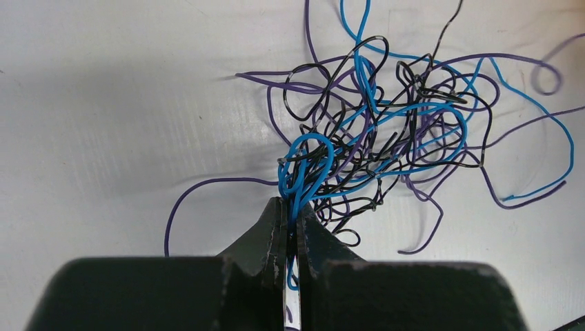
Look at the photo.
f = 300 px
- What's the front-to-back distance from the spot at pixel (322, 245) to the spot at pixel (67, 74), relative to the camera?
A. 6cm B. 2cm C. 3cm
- A
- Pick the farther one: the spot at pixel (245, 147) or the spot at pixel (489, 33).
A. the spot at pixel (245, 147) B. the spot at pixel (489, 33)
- B
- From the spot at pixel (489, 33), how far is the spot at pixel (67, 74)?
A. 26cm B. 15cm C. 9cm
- A
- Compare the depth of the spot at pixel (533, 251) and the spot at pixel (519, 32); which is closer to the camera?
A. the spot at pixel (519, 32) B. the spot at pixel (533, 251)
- A
